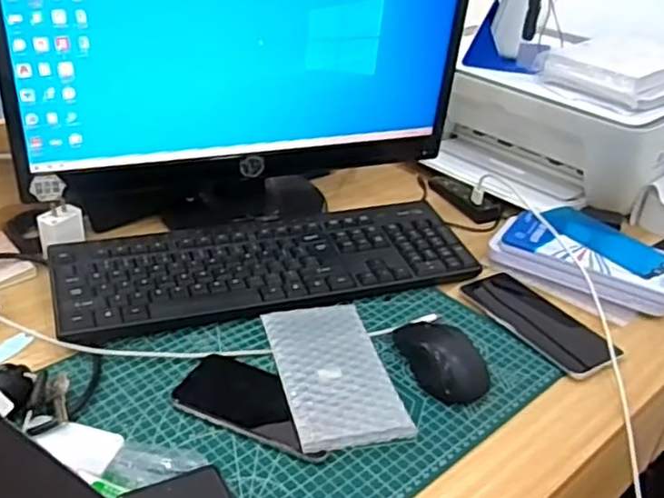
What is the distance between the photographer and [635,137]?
0.771 metres

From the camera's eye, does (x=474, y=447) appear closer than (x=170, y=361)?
Yes

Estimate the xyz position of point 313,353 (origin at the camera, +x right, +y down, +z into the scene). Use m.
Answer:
(-0.016, 0.092, 0.608)

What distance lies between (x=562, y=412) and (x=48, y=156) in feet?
1.807

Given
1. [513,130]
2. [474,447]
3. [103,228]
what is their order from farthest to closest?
1. [513,130]
2. [103,228]
3. [474,447]

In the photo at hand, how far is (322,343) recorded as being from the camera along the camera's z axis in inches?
24.43

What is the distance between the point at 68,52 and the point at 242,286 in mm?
278

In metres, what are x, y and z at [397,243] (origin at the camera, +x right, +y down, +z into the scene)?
(0.073, -0.007, 0.771)

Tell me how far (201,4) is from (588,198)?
1.781 ft

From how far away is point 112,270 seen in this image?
675 mm

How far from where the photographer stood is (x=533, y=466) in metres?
0.535

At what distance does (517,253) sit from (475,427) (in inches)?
9.93

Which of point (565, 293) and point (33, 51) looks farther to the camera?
point (565, 293)

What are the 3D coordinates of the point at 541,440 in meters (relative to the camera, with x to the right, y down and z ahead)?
(0.170, 0.155, 0.561)

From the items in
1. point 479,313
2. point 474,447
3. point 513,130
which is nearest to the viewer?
point 474,447

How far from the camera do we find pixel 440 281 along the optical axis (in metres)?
0.752

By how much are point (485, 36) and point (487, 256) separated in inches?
12.69

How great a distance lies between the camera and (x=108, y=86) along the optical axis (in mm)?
693

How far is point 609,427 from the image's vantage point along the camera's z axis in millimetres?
580

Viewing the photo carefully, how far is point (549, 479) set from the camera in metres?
0.523

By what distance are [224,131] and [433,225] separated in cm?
26.1

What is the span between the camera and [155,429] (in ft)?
1.787

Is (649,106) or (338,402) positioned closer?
(338,402)
